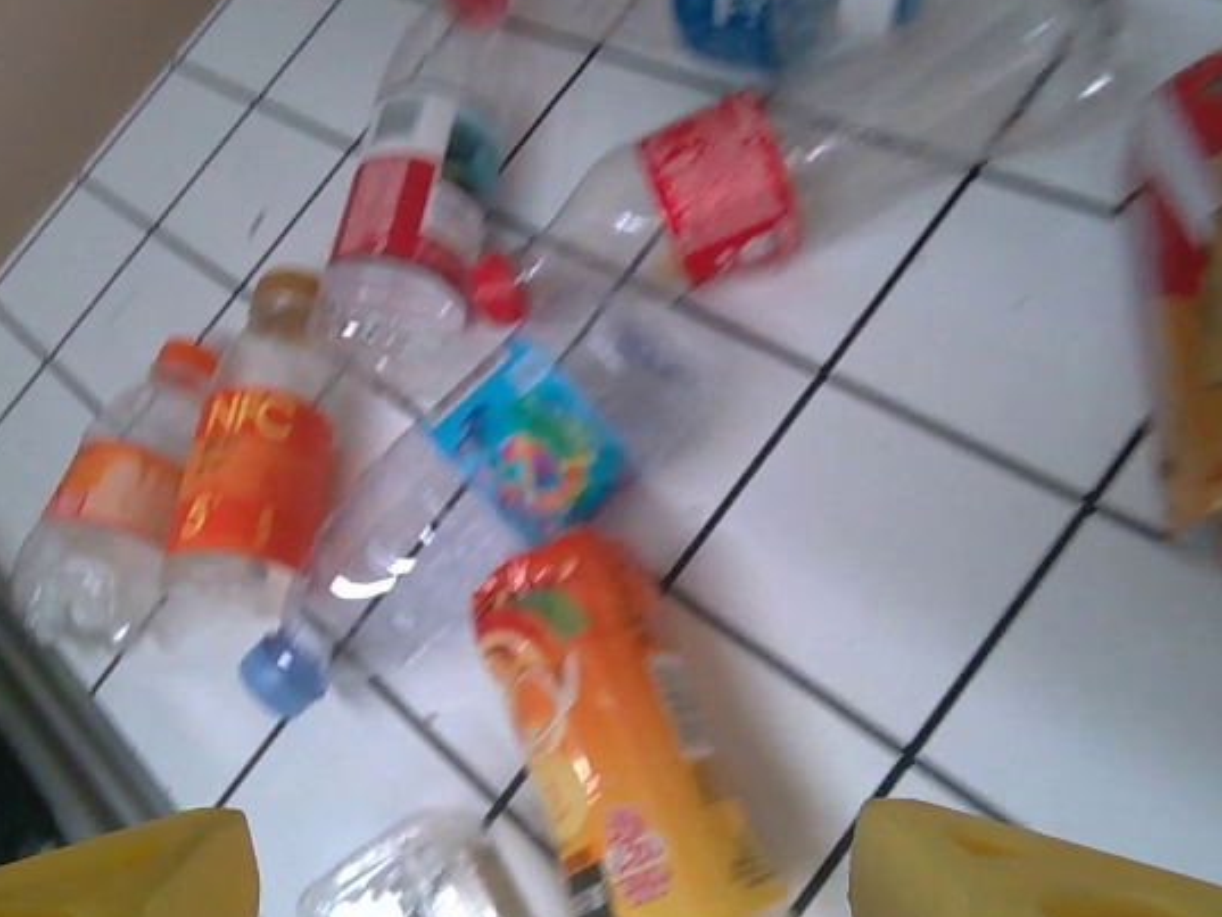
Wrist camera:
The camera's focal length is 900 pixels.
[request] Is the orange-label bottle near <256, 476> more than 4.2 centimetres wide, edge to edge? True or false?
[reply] true
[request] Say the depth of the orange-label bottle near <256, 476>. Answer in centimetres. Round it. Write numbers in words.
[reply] thirty-six centimetres
